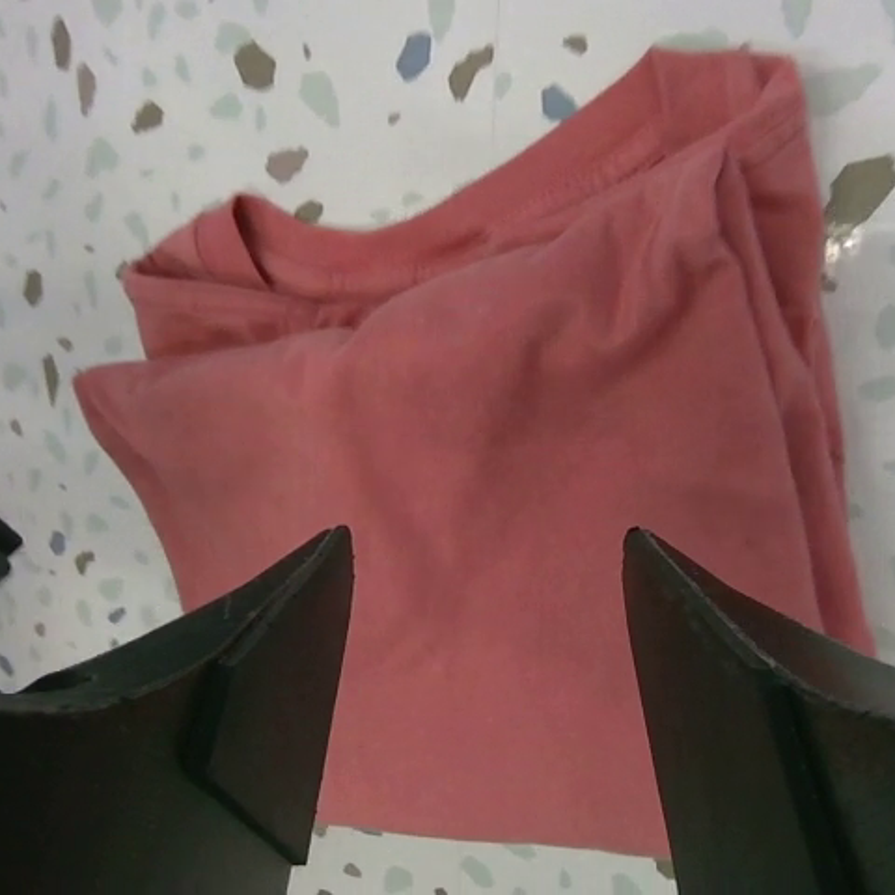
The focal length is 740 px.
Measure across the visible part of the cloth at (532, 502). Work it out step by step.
Real size ≈ 22.4 cm
Endpoints: (429, 210), (656, 854)
Size in pixels = √((656 - 429)² + (854 - 210)²) = 683 px
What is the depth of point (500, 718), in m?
0.25
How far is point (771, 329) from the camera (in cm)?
18.7
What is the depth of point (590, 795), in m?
0.24
